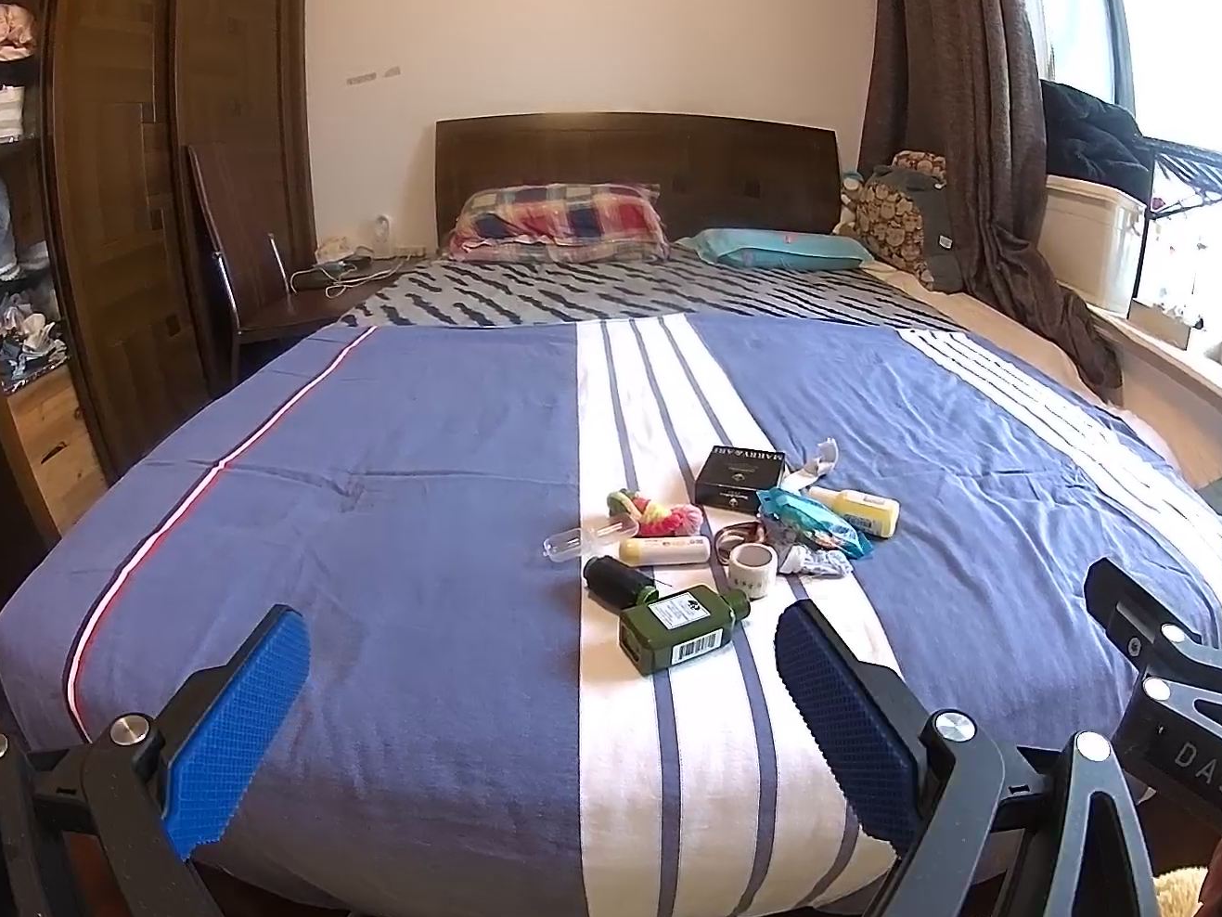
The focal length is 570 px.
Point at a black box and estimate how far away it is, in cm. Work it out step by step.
Position in the image: (741, 476)
Opposite edges: (696, 476), (778, 483)
Size in the image = sqrt((778 - 696)^2 + (483 - 476)^2) = 82 px
Physical size ≈ 7.1 cm
Distance from the camera = focal length * physical size / size in the image = 570 * 7.1 / 82 = 49.4 cm
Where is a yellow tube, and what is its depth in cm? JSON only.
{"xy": [857, 511], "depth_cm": 41.5}
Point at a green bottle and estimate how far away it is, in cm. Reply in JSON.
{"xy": [681, 627], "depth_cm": 31.5}
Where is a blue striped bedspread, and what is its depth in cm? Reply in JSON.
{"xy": [379, 518], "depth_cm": 47.5}
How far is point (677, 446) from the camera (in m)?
0.57
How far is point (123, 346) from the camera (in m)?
1.16
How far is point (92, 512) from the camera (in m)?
0.47
